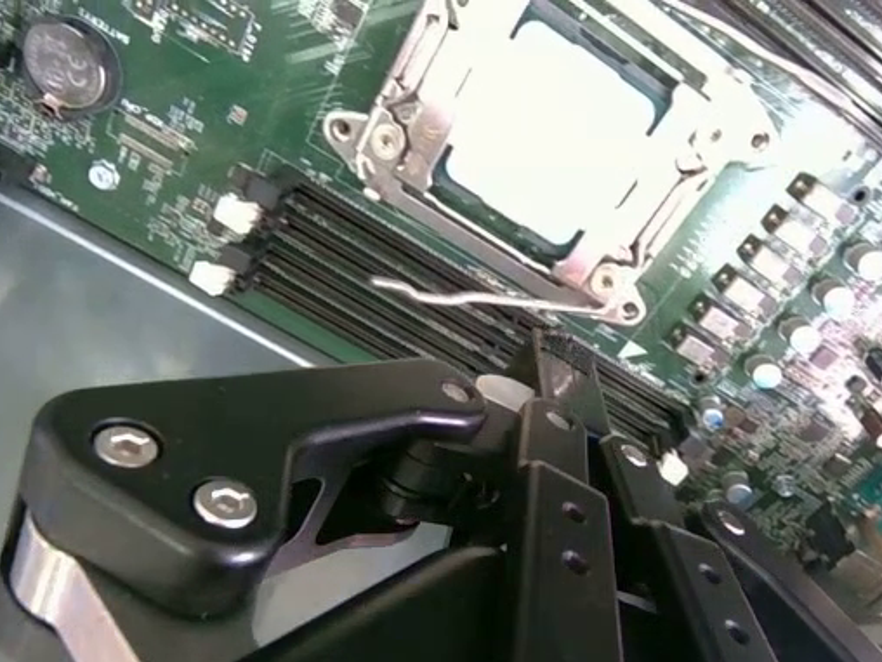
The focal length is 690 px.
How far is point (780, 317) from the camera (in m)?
0.202
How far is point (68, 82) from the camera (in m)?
0.173
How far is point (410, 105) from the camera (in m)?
0.172
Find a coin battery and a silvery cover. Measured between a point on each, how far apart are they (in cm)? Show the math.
Coin battery: pixel (68, 59), depth: about 17.1 cm
Silvery cover: pixel (547, 131), depth: about 17.1 cm
Gap across the image: about 12.2 cm
Depth gap = 17.1 - 17.1 = 0.0 cm
Straight-line distance = sqrt(gap across the image^2 + depth gap^2) = sqrt(12.2^2 + 0.0^2) = 12.2 cm
